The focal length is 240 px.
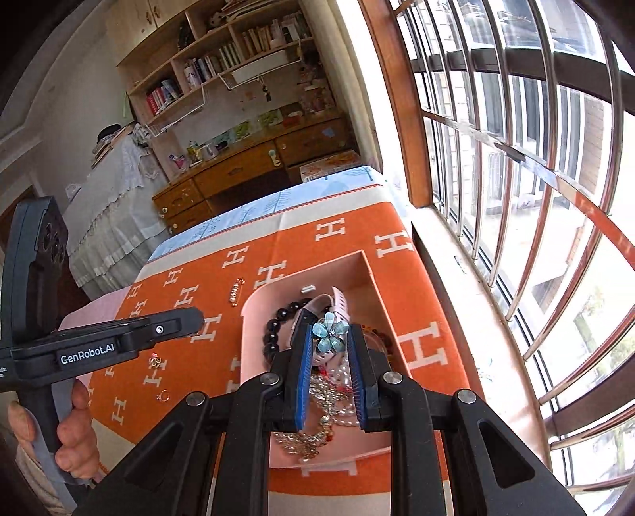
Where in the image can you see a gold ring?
(163, 396)

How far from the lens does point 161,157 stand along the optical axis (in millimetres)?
1215

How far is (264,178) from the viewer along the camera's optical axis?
116.9 centimetres

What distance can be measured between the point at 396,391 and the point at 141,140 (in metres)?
1.792

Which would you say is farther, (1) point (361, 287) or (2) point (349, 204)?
(2) point (349, 204)

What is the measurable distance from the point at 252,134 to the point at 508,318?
1.658 meters

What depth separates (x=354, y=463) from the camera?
0.144 metres

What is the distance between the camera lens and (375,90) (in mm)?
503

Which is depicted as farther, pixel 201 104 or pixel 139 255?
pixel 139 255

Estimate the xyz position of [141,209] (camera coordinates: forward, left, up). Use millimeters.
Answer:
(1156, 1169, 401)

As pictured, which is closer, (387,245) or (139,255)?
(387,245)

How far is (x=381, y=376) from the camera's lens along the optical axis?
0.077 meters

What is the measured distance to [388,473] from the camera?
0.131m

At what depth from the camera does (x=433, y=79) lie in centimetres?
48.5

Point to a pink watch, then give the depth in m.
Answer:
(337, 304), 0.202 m

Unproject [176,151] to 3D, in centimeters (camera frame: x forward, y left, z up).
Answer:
(133.4, 109.4, 87.7)

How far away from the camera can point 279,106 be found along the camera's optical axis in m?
1.303

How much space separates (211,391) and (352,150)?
1.115 m

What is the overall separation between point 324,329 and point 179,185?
1.396m

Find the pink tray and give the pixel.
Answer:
[367, 278]

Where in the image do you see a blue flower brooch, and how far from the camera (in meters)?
[330, 335], 0.117 meters
